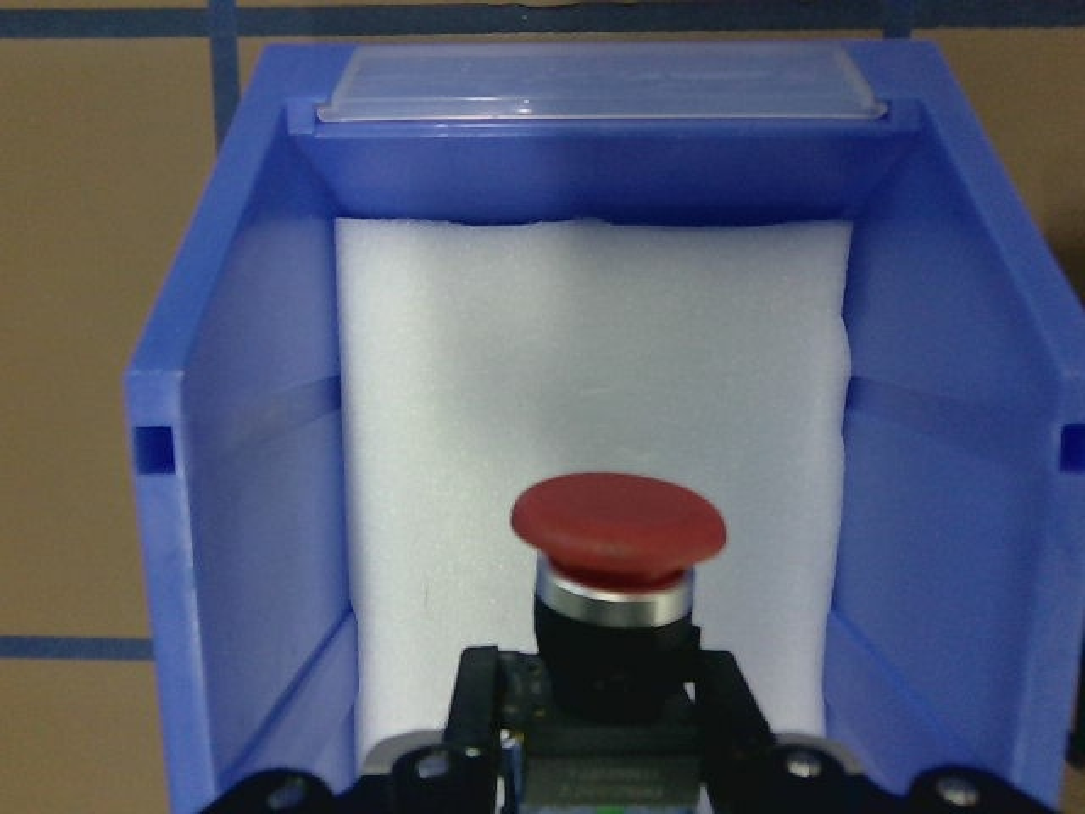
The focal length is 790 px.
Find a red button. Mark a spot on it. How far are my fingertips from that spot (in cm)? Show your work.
Where the fingertips would meet: pixel (608, 692), depth: about 16.0 cm
Red button: pixel (623, 533), depth: about 13.2 cm
Ahead = object depth - fingertip depth = 13.2 - 16.0 = -2.8 cm
Right of the fingertips: about 0.0 cm
Down from the fingertips: about -3.7 cm
Distance = sqrt(ahead^2 + right^2 + down^2) = sqrt((-2.8)^2 + 0.0^2 + (-3.7)^2) = 4.6 cm
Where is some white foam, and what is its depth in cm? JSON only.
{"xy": [517, 355], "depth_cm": 26.5}
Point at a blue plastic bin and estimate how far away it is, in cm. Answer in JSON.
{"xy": [955, 619], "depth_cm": 19.7}
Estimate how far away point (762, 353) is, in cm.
26.4
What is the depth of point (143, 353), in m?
0.164
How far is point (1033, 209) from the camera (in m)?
0.288
